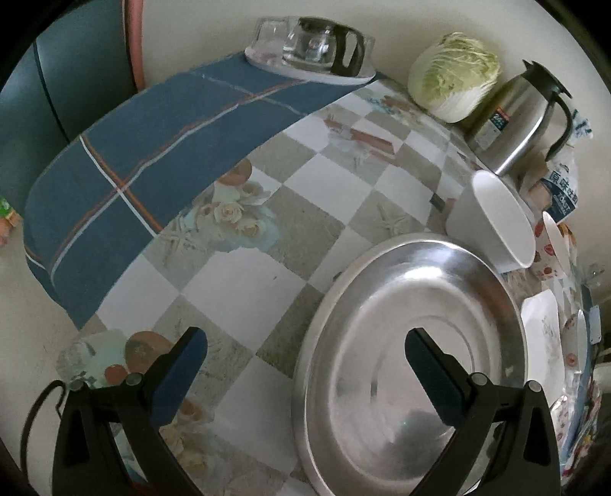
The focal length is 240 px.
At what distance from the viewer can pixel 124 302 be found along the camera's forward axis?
13.4cm

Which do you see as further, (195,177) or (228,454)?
(195,177)

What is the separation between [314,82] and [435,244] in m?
0.33

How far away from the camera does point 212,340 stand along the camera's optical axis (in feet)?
0.46

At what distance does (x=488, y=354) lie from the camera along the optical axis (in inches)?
6.69

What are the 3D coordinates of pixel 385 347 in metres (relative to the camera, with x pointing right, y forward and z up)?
(0.060, 0.158, -0.063)

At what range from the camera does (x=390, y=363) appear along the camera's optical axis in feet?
0.51

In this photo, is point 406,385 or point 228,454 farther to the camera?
point 406,385

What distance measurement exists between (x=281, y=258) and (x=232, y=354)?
0.08m

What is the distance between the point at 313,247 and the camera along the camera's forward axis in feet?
0.59

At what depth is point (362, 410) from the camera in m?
0.14

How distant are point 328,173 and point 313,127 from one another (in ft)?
0.26

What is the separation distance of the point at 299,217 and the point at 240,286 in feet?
0.24

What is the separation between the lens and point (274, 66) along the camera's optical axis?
0.984 feet

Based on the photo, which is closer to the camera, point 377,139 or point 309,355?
point 309,355

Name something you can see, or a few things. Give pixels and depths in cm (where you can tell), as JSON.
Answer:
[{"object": "blue cloth", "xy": [133, 160], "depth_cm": 18.4}, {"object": "cabbage", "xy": [454, 72]}, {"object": "wide steel plate", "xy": [388, 350], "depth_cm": 15.8}, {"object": "tray", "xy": [303, 73], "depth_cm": 30.1}, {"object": "white bowl", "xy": [496, 221]}, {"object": "steel thermos jug", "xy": [523, 122]}]

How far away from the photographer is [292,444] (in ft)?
0.39

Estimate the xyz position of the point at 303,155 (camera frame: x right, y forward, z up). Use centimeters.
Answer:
(-0.2, 22.0, 10.8)
